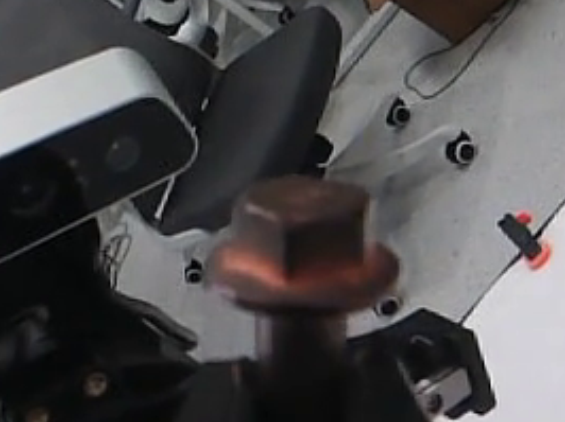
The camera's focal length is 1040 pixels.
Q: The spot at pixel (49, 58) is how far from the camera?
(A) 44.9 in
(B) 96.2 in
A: (B) 96.2 in
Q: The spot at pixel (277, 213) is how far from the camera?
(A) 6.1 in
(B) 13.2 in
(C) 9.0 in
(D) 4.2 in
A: (D) 4.2 in
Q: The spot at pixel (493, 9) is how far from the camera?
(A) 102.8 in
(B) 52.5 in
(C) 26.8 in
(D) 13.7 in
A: (A) 102.8 in
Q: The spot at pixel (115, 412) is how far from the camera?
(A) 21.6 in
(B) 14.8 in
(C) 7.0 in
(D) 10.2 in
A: (C) 7.0 in
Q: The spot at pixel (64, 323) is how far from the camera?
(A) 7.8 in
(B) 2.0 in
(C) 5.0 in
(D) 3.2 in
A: (A) 7.8 in
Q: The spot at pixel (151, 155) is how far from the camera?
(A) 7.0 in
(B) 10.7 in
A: (A) 7.0 in
